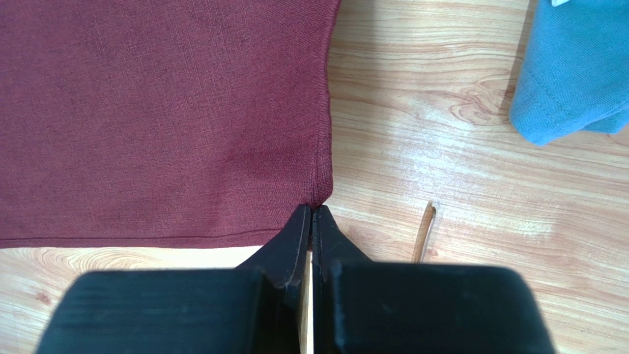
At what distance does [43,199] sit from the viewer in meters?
0.267

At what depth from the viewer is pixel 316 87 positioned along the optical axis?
0.186m

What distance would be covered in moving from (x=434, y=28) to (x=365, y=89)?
0.052 m

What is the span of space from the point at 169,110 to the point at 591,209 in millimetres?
281

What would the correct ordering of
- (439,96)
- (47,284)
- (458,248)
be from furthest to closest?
(47,284), (458,248), (439,96)

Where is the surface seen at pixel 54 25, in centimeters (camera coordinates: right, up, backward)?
(-18.2, 10.7, -22.3)

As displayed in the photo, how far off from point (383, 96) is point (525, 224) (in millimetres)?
124

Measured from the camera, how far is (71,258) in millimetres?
295

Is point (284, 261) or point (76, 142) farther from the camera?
point (76, 142)

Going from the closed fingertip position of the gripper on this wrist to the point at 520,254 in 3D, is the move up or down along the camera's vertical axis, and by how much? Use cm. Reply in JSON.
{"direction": "down", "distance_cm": 3.5}

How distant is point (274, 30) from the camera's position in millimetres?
189

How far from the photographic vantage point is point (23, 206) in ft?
0.895

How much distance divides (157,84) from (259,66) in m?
0.077

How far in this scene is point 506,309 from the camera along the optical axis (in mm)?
31

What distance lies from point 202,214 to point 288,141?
91 millimetres

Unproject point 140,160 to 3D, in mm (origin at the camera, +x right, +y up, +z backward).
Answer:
(-128, 12, -237)

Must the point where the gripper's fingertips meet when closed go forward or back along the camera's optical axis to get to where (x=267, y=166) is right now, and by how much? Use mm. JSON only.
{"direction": "forward", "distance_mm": 58}

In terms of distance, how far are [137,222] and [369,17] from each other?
0.750 feet

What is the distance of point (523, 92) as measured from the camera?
0.560ft

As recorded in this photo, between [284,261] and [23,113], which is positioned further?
[23,113]

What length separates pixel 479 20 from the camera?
0.179 m

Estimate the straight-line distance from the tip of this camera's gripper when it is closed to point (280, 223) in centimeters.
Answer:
6.8

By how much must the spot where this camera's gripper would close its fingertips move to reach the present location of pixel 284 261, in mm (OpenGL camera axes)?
(-6, -5, 67)

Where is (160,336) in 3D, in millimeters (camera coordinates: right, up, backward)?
(-14, -15, -30)

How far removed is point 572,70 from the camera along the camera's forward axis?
0.516 ft

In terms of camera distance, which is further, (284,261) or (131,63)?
(131,63)

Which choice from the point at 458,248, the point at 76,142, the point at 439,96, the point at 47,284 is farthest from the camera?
the point at 47,284
